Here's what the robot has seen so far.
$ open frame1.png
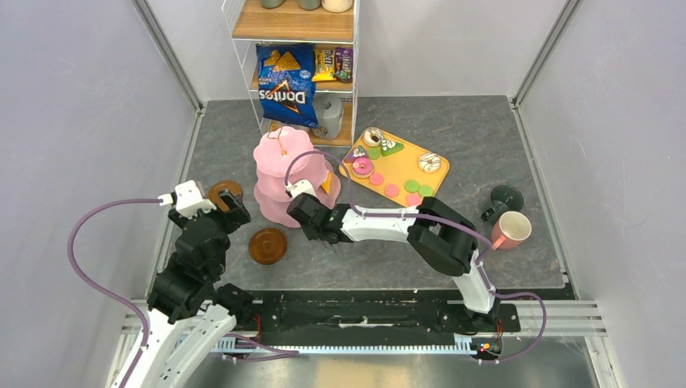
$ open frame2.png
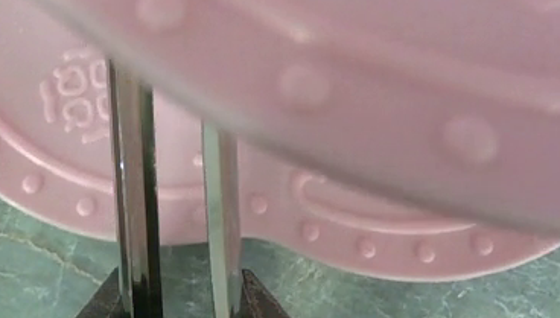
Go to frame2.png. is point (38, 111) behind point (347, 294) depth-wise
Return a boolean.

False

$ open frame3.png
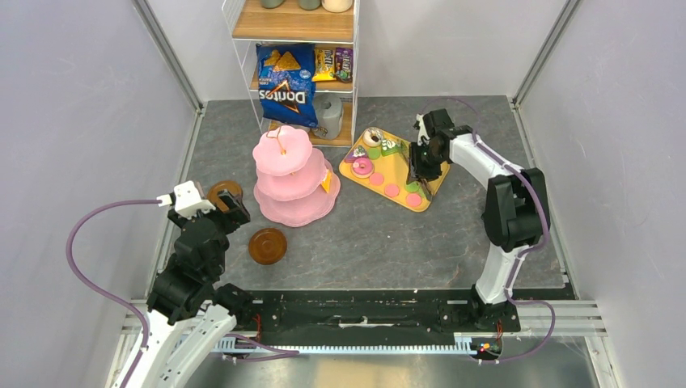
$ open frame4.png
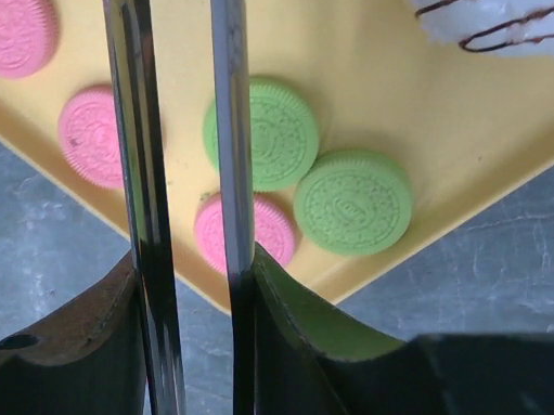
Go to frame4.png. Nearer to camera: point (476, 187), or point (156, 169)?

Point (156, 169).

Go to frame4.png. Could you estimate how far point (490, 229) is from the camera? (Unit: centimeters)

20 cm.

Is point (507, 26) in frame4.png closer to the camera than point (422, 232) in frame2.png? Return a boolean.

True

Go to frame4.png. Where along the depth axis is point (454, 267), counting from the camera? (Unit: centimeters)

21 cm.

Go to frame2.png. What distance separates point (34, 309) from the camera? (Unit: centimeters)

16 cm.

